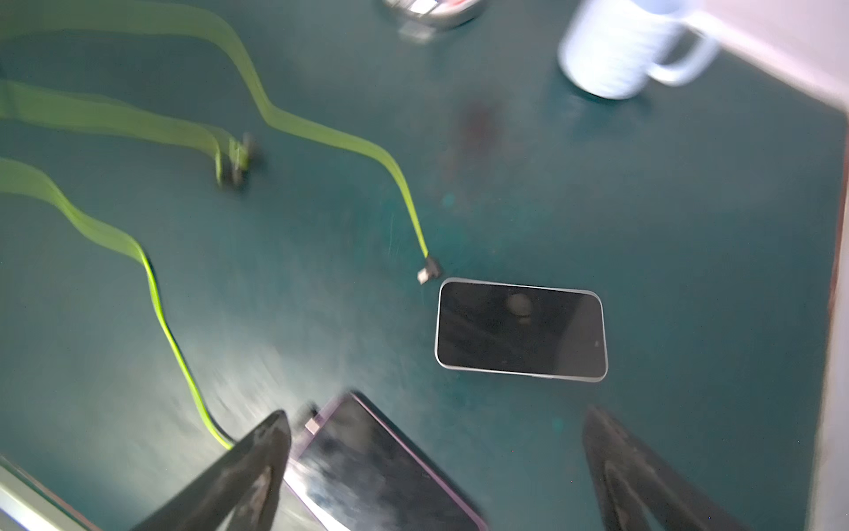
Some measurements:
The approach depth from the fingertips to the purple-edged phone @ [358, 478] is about 2.9 in.
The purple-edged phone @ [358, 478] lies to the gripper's left.
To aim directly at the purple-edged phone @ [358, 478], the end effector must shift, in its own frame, down.
